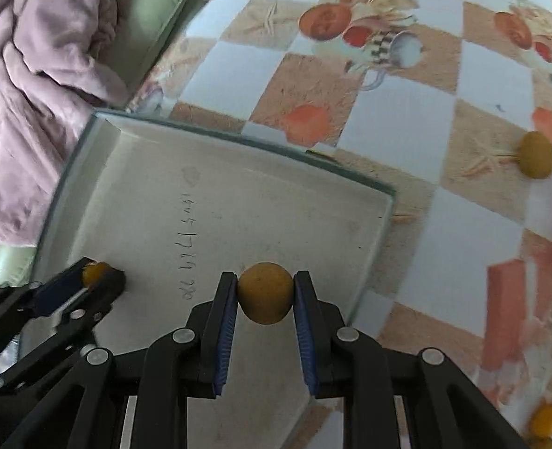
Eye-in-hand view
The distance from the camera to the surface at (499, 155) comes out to 129 mm.
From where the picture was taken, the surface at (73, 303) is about 123 mm away.
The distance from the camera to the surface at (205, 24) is 211 mm.
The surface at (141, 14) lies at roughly 447 mm from the camera.
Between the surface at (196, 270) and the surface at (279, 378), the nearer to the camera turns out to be the surface at (279, 378).
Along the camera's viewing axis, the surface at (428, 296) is 128 mm out.
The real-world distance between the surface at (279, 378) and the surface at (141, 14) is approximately 685 mm.
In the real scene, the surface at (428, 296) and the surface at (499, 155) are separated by 95 mm, point to point.
